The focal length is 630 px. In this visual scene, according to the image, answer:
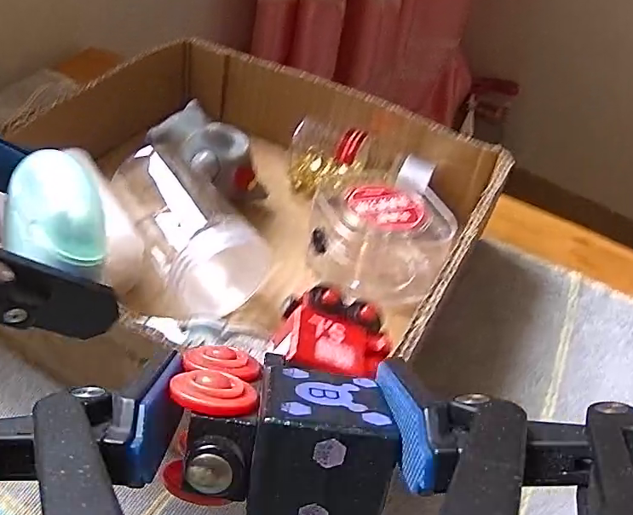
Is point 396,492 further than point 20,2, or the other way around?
point 20,2

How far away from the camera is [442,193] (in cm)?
42.1

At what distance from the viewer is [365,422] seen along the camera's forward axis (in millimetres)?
115

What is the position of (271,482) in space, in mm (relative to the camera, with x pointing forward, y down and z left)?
(114, 42, 8)

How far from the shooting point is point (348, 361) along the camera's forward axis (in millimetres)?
276

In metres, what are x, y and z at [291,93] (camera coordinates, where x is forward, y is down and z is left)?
(0.431, -0.114, 0.017)

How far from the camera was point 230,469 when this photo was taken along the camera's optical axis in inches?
4.52

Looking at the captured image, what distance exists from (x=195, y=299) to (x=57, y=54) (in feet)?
1.190

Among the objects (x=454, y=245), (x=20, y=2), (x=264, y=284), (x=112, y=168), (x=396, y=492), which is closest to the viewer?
(x=396, y=492)

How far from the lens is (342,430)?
4.41 inches

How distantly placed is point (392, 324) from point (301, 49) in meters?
0.527

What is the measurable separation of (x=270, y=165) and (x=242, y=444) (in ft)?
1.104

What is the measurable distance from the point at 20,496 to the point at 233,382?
189 millimetres

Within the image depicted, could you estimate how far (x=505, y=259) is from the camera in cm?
42.2

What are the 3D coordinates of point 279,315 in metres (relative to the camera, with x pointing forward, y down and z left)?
(0.332, 0.031, 0.020)

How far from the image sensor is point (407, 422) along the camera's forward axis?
4.40 inches

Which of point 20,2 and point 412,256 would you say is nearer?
point 412,256

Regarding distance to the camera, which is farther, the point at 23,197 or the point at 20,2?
the point at 20,2

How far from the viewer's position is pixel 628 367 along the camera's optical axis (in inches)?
14.23

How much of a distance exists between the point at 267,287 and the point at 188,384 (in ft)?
0.747

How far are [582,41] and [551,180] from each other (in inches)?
13.58

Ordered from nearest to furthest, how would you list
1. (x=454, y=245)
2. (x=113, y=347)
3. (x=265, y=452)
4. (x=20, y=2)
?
(x=265, y=452), (x=113, y=347), (x=454, y=245), (x=20, y=2)

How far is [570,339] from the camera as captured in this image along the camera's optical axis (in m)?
0.374
